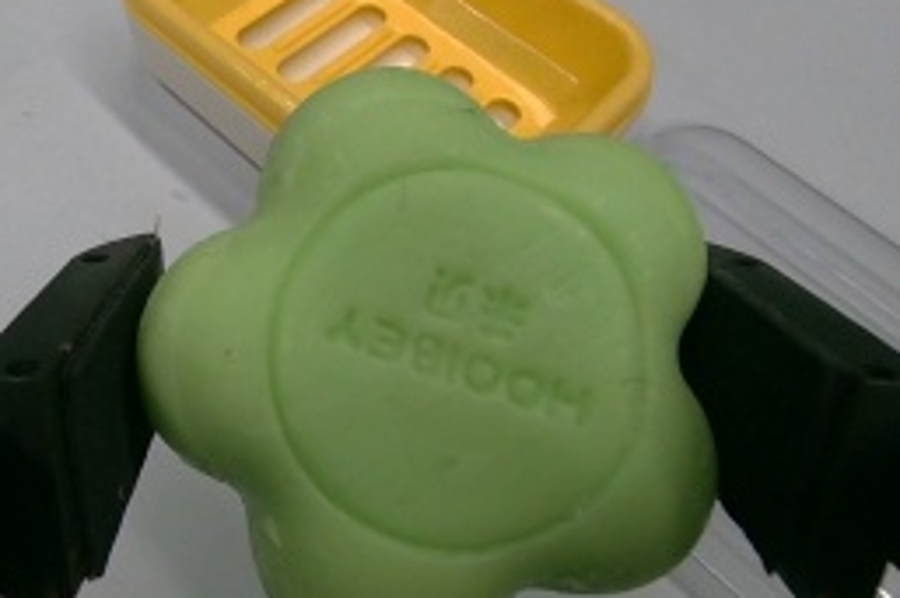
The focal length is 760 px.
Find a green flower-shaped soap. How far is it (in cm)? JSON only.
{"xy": [411, 375], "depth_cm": 7.2}
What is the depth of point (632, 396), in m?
0.072
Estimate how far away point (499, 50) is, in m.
0.228
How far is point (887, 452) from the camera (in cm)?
6.7
